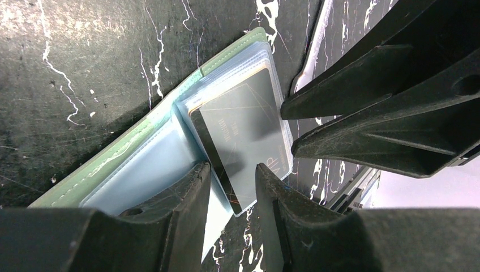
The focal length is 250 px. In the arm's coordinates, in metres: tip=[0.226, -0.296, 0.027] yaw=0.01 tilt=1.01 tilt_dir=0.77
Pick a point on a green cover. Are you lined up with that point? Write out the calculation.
Green cover: pixel (65, 195)
Going straight down, the gripper lands at: (231, 167)
Offset right in the image: about -0.083 m
Offset up in the image: about 0.010 m, ignoring height (the point only appears below the landing spot because of the viewpoint)
Image right, in the arm's axes = (cos(yaw), sin(yaw)) = (cos(0.01), sin(0.01)) = (1.000, 0.010)
Image up, in the arm's axes = (-sin(yaw), cos(yaw)) = (-0.010, 1.000)
Move = offset right * image right + offset up * image up = -0.083 * (1.000, 0.010) + 0.010 * (-0.010, 1.000) = (-0.083, 0.009) m
Target = tip + move = (0.226, -0.296) + (-0.083, 0.009) = (0.143, -0.287) m
Length of the move = sqrt((-0.083)^2 + 0.009^2) = 0.083 m
Lined up (within 0.02 m)? 0.083 >= 0.02, so no
